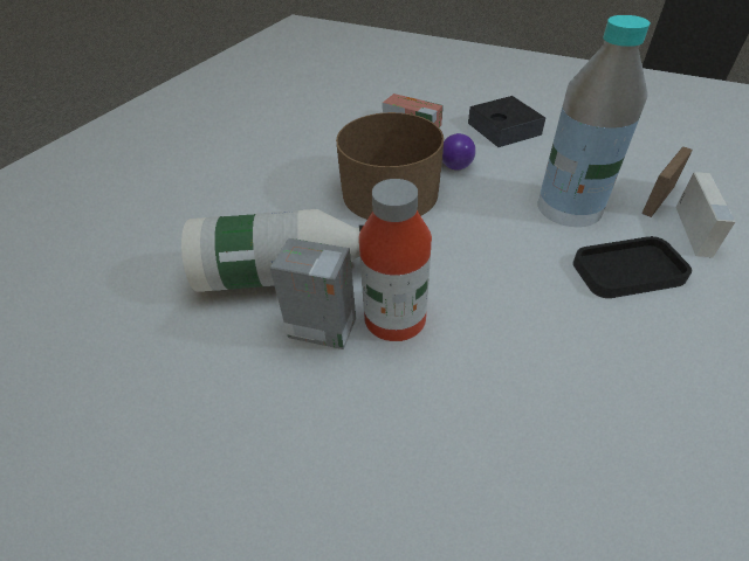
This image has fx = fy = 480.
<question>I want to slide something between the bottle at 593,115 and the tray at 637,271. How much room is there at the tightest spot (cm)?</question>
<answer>4</answer>
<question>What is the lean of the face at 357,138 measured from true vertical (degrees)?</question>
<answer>1</answer>
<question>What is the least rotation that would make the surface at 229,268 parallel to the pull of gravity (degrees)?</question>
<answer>17</answer>
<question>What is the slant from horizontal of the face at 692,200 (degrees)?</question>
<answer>90</answer>
